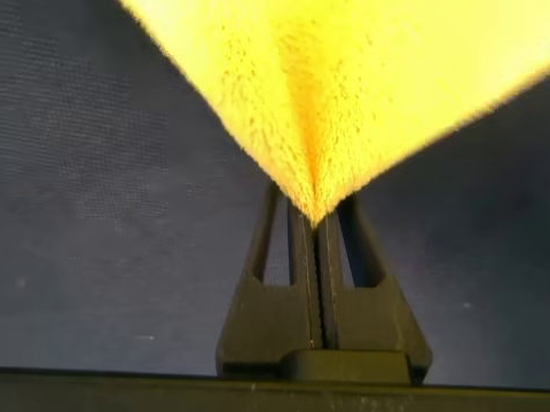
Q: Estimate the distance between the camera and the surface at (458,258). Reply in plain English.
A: The estimated depth of the surface at (458,258) from the camera is 16.7 centimetres.
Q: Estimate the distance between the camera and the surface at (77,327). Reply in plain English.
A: The estimated depth of the surface at (77,327) from the camera is 19.5 centimetres.
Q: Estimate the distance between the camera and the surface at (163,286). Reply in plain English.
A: The estimated depth of the surface at (163,286) from the camera is 17.8 centimetres.
